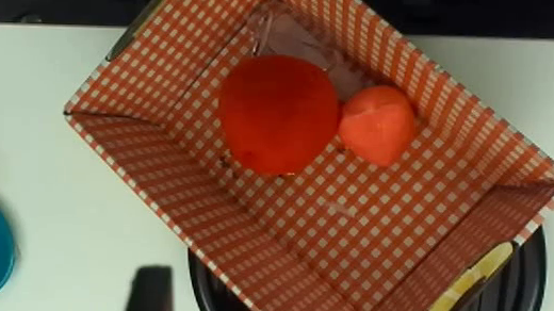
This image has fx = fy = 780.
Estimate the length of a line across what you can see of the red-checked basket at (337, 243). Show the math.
True size ≈ 18.2 cm
Edge pixels: (214, 271), (406, 41)
Size in the image = sqrt((406 - 214)^2 + (271 - 41)^2) = 300 px
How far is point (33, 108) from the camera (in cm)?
66.1
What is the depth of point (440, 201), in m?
0.540
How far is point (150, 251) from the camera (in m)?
0.655
